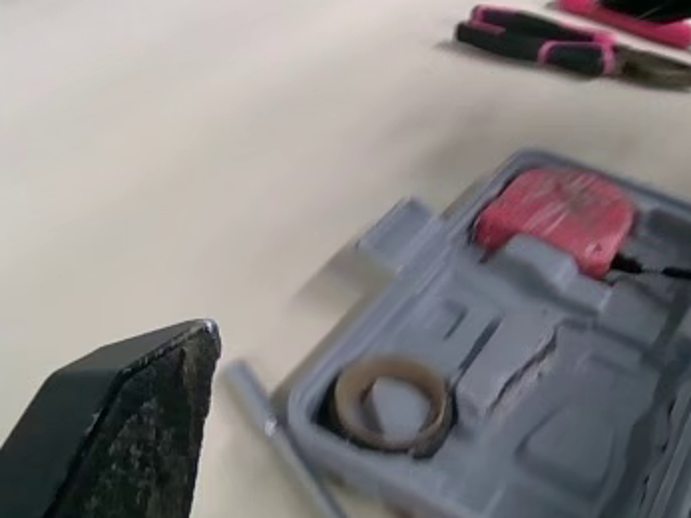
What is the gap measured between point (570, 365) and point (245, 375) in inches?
4.37

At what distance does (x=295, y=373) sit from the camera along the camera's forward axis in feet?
0.869

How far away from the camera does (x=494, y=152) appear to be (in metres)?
0.391

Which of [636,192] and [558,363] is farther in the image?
[636,192]

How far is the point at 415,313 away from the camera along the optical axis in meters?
0.280

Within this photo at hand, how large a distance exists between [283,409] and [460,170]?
170 mm

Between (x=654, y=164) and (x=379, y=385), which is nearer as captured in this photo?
(x=379, y=385)

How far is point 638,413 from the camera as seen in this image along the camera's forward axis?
25.1cm

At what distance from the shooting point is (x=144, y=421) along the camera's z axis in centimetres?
7.9

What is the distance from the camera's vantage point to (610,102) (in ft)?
1.431

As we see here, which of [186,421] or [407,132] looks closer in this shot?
[186,421]

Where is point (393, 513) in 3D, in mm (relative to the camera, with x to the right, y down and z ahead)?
(14, 75, 230)

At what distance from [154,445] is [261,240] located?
246mm

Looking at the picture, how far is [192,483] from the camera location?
3.71 inches

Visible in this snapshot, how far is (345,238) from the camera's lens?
0.330 metres

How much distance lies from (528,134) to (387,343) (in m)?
0.186

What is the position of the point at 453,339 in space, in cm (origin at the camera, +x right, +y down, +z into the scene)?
(3.8, 2.8, 27.3)

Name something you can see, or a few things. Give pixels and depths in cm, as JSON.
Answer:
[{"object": "pliers", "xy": [570, 48], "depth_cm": 45.2}]
